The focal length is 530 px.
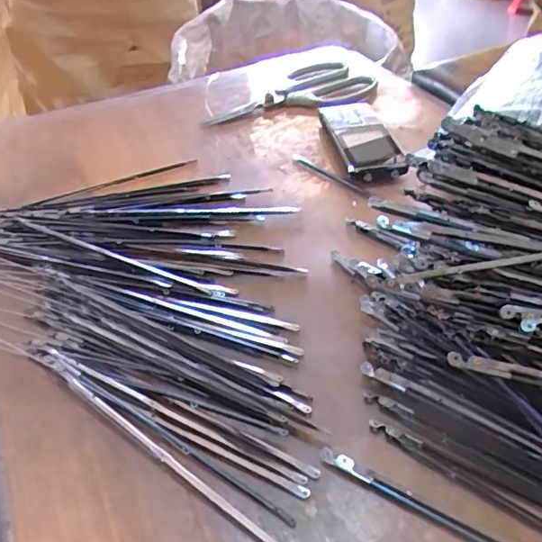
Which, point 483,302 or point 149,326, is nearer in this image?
point 483,302

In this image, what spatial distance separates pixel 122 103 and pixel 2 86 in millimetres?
395

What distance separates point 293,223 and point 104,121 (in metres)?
0.265

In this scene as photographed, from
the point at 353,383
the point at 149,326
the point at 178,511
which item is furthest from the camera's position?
the point at 149,326

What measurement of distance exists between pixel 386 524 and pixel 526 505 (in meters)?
0.065

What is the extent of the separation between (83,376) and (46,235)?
15.0 cm

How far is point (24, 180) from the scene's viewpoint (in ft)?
1.604

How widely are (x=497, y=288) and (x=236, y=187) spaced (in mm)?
254

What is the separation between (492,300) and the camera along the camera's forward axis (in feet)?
0.871

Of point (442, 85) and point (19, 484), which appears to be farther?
point (442, 85)

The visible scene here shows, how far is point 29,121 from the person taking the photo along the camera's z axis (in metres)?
0.570

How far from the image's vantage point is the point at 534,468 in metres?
0.255

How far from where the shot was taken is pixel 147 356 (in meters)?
0.318

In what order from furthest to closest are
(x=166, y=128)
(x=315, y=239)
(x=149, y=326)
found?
(x=166, y=128), (x=315, y=239), (x=149, y=326)

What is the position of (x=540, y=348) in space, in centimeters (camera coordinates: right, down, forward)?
(12.5, 3.6, 24.7)

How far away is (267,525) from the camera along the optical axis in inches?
9.74

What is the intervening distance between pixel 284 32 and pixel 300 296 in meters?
0.751

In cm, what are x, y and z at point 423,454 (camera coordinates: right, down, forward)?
(7.7, 9.2, 26.9)

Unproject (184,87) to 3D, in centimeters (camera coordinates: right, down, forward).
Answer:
(-10.0, -21.2, 61.5)

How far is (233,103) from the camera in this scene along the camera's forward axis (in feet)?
1.964

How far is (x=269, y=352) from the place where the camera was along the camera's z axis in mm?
323

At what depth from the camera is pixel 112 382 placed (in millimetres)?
306

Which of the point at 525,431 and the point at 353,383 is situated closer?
the point at 525,431
